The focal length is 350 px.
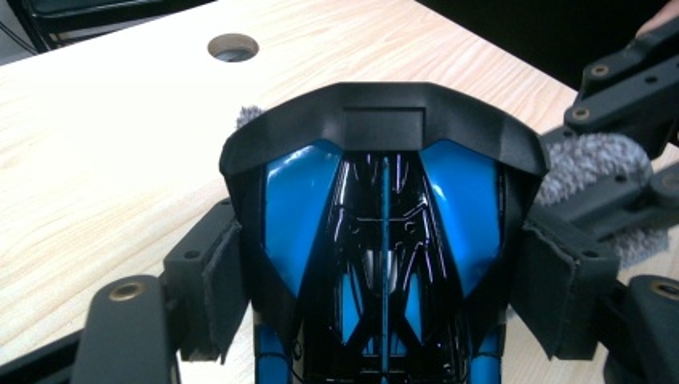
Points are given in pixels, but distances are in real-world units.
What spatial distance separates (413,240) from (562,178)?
0.06m

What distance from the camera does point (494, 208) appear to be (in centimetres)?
6.9

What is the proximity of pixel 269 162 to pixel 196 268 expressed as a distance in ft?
0.08

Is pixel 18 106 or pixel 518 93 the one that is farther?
pixel 518 93

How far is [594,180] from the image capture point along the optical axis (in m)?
0.10

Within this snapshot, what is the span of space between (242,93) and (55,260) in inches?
7.27

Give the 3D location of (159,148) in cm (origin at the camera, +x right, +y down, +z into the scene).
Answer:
(-13.7, -3.4, 26.3)

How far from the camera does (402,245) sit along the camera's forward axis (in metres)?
0.07

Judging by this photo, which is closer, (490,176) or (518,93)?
(490,176)

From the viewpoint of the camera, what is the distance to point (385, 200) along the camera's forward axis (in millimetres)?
70

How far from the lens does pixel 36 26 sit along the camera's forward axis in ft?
2.43

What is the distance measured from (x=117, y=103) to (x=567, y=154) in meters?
0.31

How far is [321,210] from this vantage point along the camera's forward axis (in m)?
0.07

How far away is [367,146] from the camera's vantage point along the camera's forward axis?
69 mm

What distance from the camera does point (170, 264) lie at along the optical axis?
0.206ft

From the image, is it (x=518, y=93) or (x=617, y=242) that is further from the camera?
(x=518, y=93)

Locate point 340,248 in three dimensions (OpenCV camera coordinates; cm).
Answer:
(0.0, 1.2, 7.2)
